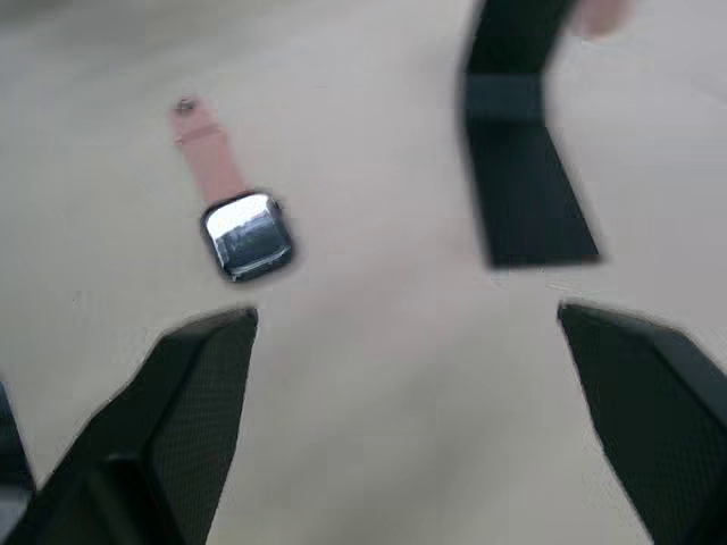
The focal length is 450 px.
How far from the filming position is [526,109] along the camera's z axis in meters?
0.248

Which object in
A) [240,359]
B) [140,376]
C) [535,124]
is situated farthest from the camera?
[535,124]

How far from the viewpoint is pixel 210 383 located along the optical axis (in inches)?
2.88

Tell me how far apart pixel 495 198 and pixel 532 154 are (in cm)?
3.7

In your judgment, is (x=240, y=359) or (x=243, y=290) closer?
(x=240, y=359)

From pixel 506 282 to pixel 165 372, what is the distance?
0.154 m

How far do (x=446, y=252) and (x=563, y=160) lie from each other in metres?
0.089

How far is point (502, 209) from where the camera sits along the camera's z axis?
21.5 centimetres

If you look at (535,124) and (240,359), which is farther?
(535,124)

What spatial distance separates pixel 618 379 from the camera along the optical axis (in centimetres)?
7.8

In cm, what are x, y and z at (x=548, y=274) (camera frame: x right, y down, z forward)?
(8.1, 0.1, 19.5)

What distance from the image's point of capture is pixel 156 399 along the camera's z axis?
0.204 ft

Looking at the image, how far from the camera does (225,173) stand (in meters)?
0.224

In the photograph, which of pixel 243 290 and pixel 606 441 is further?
pixel 243 290

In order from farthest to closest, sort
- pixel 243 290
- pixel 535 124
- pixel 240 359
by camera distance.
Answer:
pixel 535 124, pixel 243 290, pixel 240 359

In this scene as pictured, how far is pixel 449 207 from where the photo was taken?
216 mm

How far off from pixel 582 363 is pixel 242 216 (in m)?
0.161

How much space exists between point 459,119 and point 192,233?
15.3 cm

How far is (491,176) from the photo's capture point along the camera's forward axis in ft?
0.741

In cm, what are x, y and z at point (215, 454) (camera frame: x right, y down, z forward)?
(-2.4, 3.0, 7.5)

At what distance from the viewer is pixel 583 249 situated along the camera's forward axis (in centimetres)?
20.4

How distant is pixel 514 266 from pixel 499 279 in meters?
0.011

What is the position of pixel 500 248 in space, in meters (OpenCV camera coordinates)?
(0.063, -0.011, 0.203)
